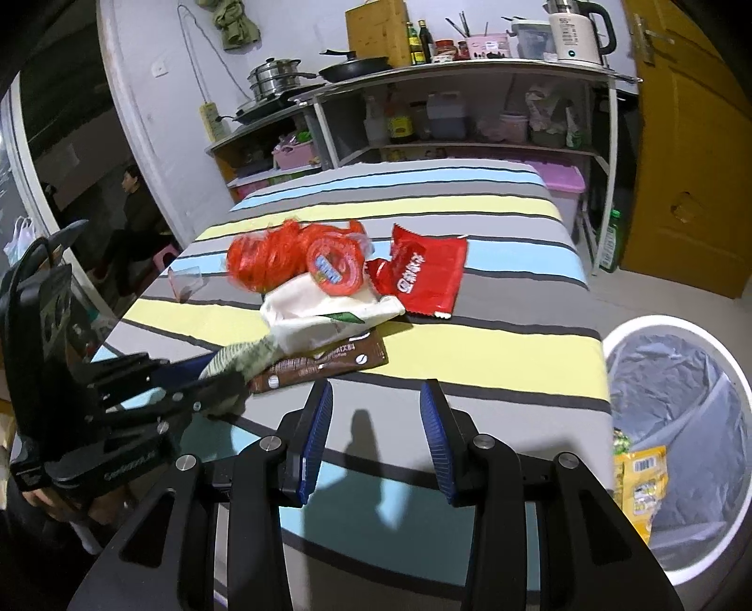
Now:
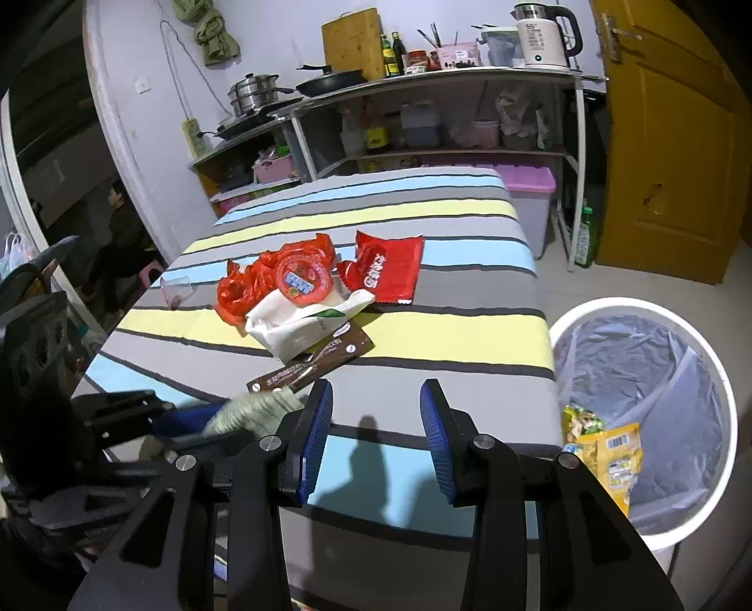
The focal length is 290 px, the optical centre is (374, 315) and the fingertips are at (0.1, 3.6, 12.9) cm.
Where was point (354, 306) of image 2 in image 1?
[377, 315]
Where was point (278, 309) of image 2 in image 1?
[301, 296]
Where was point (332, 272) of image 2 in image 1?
[363, 268]
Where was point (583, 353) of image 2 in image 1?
[621, 371]
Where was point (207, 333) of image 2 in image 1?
[216, 333]
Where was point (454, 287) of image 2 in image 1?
[505, 298]
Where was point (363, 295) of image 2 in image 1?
[391, 304]
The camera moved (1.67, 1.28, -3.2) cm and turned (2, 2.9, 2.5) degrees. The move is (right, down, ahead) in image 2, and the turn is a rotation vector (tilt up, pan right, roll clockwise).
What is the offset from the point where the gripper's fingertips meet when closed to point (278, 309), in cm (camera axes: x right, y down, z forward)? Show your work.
In image 1: (301, 296)
Lens distortion: small
Corrected for the turn = (301, 296) rotated by (-2, -2.9, -2.5) degrees = (285, 310)
Parallax in x = 285 − 278 = 7 px, too small to triangulate
Depth ≈ 21.7 cm
Right of the camera ≈ -7.4 cm
Down from the camera ≈ -0.5 cm
Offset = (right, down, depth) − fingertips = (-7.4, -0.5, 21.7) − (0.1, 3.6, 12.9) = (-7.5, -4.1, 8.8) cm
Would closing now pinch that exact spot? no
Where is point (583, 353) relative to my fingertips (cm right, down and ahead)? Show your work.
In image 1: (621, 371)
Lens distortion: too large to triangulate
Depth ≈ 25.5 cm
Right of the camera ≈ 23.1 cm
Down from the camera ≈ 4.2 cm
Offset = (right, down, depth) − fingertips = (23.1, 4.2, 25.5) − (0.1, 3.6, 12.9) = (23.0, 0.6, 12.6) cm
Would closing now pinch that exact spot? no
